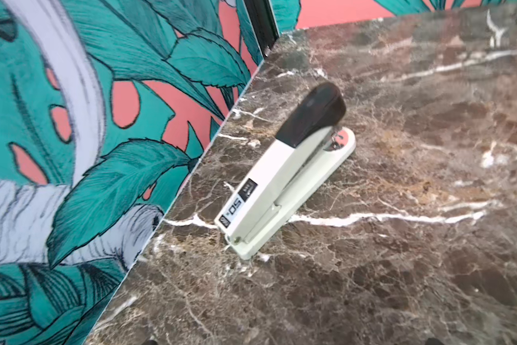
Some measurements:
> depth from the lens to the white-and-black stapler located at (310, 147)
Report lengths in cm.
21.7 centimeters
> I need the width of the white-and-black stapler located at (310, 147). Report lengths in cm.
5.4 centimeters
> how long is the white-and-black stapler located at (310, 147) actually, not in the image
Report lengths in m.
0.139 meters
